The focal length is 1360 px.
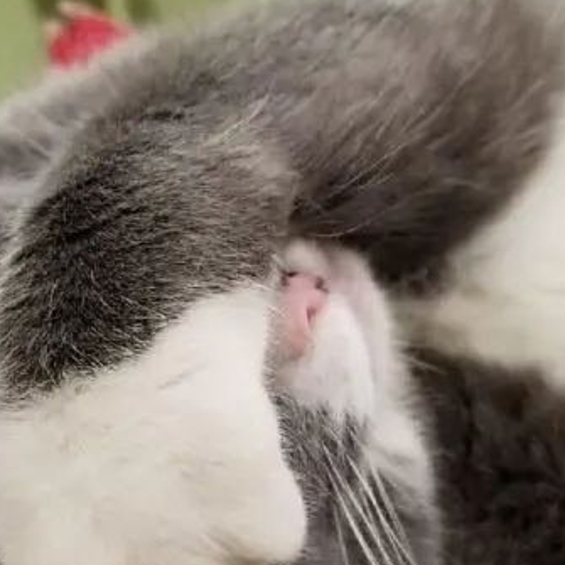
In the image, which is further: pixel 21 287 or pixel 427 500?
pixel 427 500

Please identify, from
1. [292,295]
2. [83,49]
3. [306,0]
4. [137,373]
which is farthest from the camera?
[83,49]

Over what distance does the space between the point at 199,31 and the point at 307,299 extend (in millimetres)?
280

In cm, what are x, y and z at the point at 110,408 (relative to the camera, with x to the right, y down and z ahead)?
(-9, 7, 70)

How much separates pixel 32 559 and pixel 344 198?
0.35m

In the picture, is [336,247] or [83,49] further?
[83,49]

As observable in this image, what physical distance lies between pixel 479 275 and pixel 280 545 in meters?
0.37

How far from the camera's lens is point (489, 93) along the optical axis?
39.4 inches

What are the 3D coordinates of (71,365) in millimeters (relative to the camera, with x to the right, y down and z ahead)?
(-113, 44, 724)

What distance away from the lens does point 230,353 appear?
73 cm

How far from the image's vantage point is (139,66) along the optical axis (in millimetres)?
1007

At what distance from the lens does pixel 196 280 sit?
756 millimetres

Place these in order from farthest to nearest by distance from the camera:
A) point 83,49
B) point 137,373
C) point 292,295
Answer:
point 83,49, point 292,295, point 137,373

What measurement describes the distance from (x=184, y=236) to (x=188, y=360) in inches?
3.6

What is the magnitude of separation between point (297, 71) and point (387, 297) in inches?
6.9

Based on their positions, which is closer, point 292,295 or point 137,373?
point 137,373

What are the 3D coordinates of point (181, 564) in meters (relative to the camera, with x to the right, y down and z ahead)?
(-0.05, 0.14, 0.68)

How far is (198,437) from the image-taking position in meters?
0.68

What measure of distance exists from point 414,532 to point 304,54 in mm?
339

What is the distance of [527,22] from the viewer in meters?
1.06

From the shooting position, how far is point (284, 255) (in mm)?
881

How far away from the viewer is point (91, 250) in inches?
30.2

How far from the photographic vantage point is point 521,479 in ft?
3.17
